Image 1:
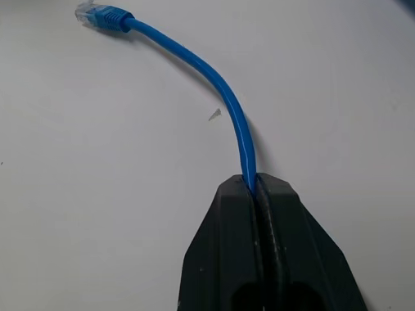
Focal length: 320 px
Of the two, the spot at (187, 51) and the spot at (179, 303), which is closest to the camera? spot at (179, 303)
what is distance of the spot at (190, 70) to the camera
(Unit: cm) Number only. 14.2
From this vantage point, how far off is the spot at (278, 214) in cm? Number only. 7.2
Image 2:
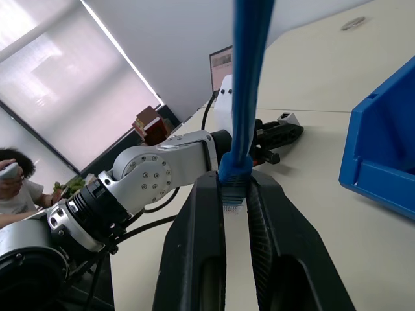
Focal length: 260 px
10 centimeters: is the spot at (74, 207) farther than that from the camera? yes
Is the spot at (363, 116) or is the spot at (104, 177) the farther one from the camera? spot at (104, 177)
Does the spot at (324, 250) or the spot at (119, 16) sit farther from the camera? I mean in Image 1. spot at (119, 16)
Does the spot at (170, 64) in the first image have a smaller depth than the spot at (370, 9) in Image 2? yes
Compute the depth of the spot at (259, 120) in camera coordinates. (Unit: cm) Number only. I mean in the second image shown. 33.4
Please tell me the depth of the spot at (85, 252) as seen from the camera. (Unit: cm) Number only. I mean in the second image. 25.2
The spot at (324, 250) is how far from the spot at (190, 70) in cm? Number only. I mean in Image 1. 10.0
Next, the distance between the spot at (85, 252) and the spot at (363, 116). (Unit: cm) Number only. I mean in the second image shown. 27.5
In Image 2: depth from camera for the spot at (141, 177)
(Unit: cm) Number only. 25.9
